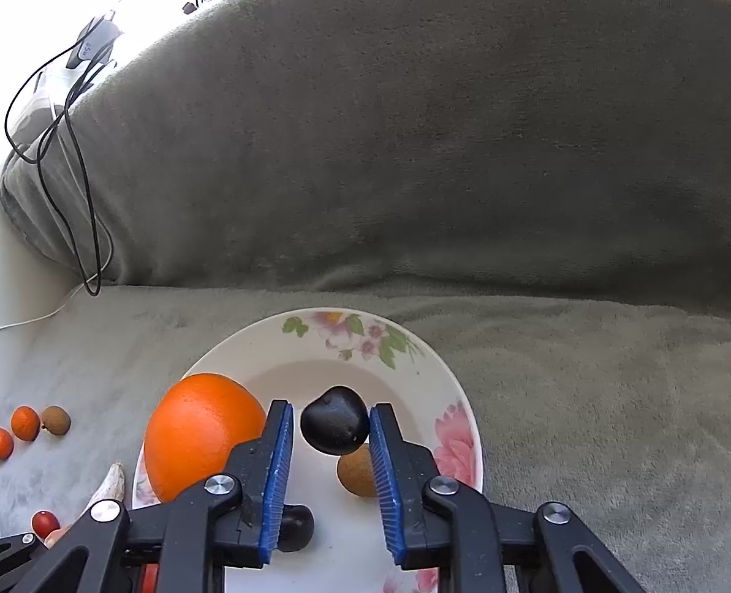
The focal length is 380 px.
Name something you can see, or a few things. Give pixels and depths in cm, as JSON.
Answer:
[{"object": "dark plum-like fruit", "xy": [334, 431], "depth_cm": 11.2}]

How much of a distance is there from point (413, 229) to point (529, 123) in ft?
0.319

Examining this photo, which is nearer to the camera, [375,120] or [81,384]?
[375,120]

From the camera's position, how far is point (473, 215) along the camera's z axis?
20.3 cm

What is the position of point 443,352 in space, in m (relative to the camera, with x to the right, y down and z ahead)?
(0.043, 0.030, 0.202)

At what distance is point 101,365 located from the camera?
286 mm

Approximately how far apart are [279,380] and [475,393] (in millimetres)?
106

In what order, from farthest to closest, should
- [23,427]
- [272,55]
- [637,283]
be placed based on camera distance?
[23,427], [637,283], [272,55]

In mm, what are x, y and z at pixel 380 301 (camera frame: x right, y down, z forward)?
(10, 3, 245)

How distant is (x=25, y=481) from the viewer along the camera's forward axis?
21.7cm

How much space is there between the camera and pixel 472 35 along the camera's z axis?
0.415 feet

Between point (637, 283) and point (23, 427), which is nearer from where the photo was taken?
point (637, 283)

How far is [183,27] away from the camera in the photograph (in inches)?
5.82

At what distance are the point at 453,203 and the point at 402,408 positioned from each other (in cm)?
11.2

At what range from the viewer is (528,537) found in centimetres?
6.5

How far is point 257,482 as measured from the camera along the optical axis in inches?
3.01

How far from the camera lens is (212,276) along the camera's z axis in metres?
0.329

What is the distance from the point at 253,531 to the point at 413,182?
0.180 metres
